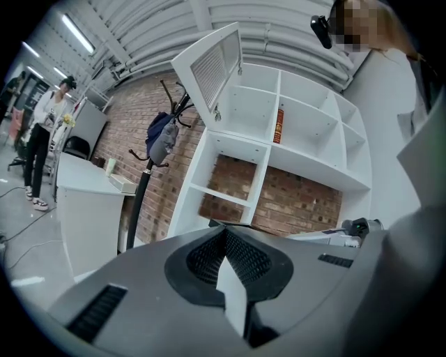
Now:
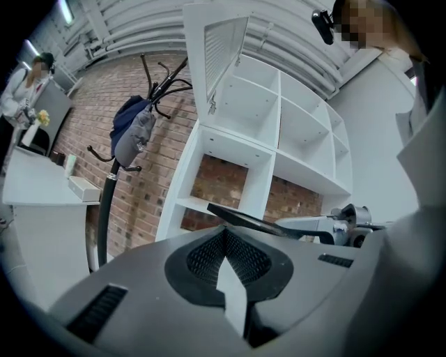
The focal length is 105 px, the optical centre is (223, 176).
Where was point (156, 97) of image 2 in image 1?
[177, 112]
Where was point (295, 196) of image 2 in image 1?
[311, 193]
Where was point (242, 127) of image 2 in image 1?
[251, 128]
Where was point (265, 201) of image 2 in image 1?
[259, 187]
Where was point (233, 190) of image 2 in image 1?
[245, 185]
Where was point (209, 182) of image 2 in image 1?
[223, 177]
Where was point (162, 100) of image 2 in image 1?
[184, 112]
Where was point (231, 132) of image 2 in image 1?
[231, 133]
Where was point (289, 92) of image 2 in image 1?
[295, 89]
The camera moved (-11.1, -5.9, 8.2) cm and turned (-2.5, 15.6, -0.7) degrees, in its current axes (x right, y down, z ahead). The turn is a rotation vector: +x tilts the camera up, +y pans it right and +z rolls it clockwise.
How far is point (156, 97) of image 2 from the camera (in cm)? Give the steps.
Same point in image 1: (177, 112)
Lens distortion: too large to triangulate
Depth by eye ≈ 40.1 cm
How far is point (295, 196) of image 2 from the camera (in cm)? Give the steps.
Same point in image 1: (311, 193)
Lens distortion: too large to triangulate
Depth by eye ≈ 71.5 cm
